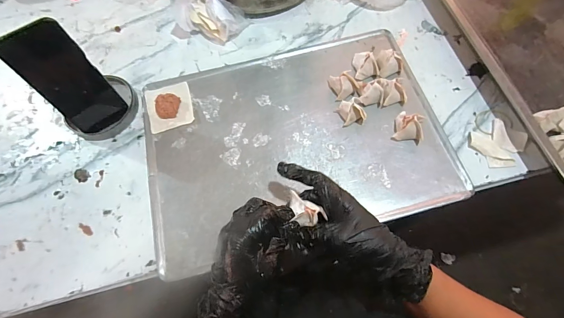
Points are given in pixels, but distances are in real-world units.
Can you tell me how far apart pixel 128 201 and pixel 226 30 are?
33.7 centimetres

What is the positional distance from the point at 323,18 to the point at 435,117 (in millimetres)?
281

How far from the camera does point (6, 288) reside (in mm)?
437

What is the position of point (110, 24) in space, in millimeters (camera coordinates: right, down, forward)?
(-347, -272, 625)

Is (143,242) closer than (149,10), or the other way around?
(143,242)

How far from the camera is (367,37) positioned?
554 mm

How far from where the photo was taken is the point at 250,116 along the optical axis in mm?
507

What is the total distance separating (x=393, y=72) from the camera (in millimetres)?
506

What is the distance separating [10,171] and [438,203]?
2.199 feet

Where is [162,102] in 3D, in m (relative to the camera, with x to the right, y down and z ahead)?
(-0.198, -0.094, 0.514)

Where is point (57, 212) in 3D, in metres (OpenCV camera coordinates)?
(-0.340, 0.080, 0.475)

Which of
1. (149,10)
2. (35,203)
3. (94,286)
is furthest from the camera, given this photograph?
(149,10)

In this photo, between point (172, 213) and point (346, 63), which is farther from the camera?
point (346, 63)

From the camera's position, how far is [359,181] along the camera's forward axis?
17.79 inches

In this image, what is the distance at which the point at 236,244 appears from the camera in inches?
11.73

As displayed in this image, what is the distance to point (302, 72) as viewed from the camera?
1.749 ft

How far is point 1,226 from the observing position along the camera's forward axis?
0.472 metres

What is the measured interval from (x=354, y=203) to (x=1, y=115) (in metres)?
0.628

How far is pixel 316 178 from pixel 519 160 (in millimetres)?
319

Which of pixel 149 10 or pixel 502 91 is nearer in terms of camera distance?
pixel 502 91

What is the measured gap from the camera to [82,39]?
615 mm

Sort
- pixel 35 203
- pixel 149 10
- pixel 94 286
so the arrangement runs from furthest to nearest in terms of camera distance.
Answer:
pixel 149 10 → pixel 35 203 → pixel 94 286

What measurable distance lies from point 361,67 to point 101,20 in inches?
20.97
